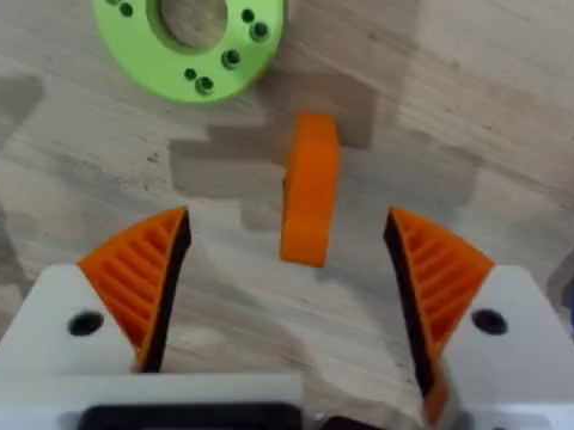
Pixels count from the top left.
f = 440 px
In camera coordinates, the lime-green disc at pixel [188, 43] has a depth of 23 cm.
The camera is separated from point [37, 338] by 11 cm.
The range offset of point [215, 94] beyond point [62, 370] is 12 cm.
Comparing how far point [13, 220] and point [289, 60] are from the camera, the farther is point [13, 220].
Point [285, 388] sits 9 cm from the camera.
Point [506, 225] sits 28 cm from the camera.
